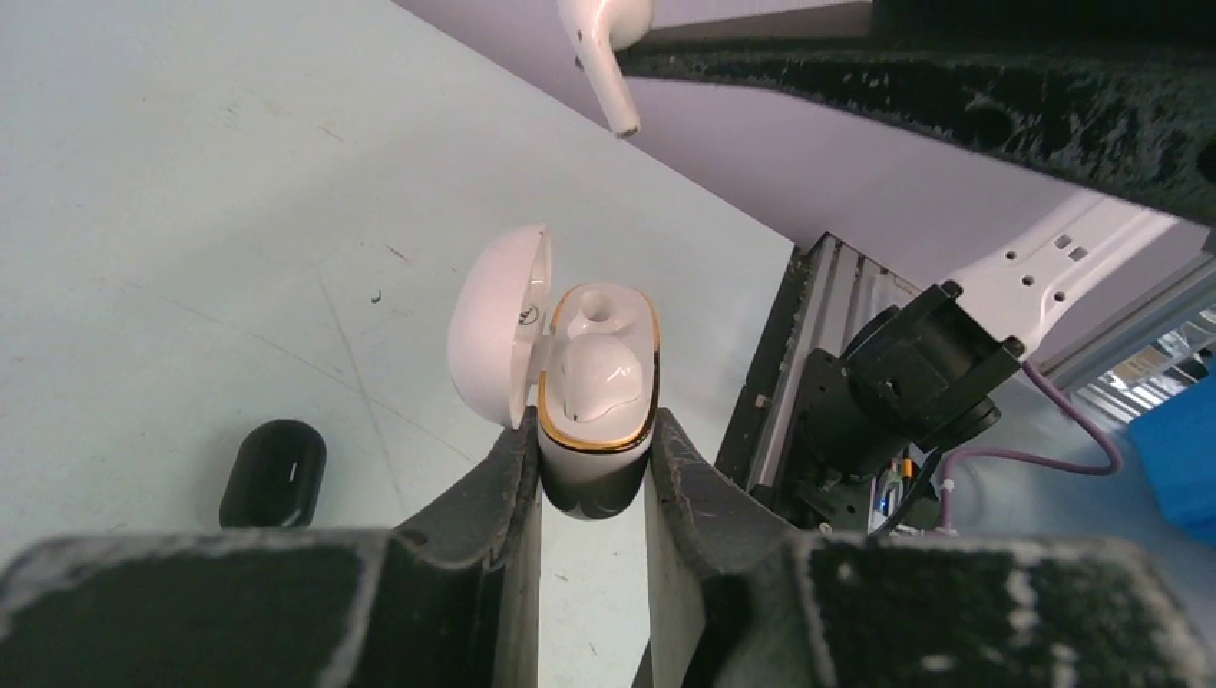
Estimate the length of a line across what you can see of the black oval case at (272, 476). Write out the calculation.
Physical span ≈ 3.9 cm
Opposite edges: (233, 468), (318, 487)
Apparent span = √((318 - 233)² + (487 - 468)²) = 87 px
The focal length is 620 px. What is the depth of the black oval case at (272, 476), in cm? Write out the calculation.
Depth = focal length · physical span / apparent span = 620 · 3.9 / 87 = 27.8 cm
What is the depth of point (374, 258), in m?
0.428
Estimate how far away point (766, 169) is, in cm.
67.1
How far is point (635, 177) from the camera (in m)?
0.626
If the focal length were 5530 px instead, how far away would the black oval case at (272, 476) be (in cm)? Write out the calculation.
Depth = focal length · physical span / apparent span = 5530 · 3.9 / 87 = 247.9 cm
